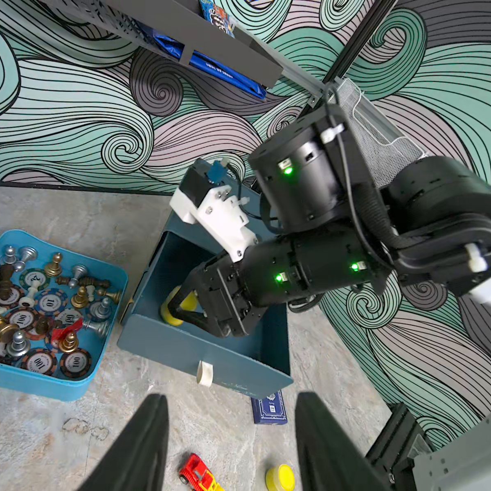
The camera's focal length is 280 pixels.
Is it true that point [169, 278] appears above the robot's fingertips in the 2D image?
yes

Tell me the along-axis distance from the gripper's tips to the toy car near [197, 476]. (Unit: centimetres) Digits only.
13.7

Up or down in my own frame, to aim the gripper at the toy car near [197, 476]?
down

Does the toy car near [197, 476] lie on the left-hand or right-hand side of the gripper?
left

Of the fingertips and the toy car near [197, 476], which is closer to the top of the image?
the fingertips

